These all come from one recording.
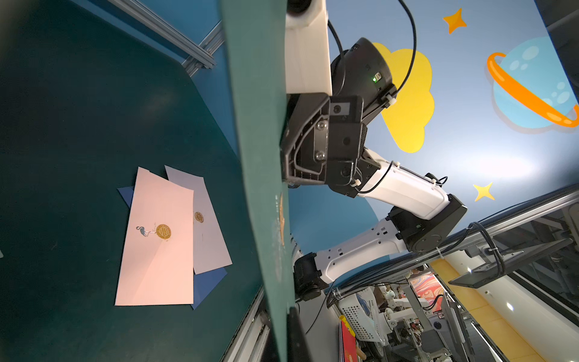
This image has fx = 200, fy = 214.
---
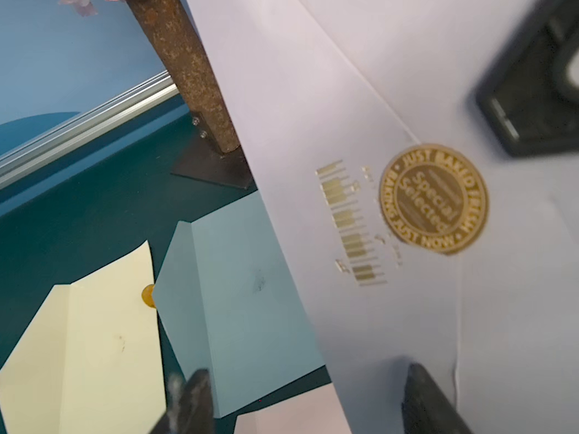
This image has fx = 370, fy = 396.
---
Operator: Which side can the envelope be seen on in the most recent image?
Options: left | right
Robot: left
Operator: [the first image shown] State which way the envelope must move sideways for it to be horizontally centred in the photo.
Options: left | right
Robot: right
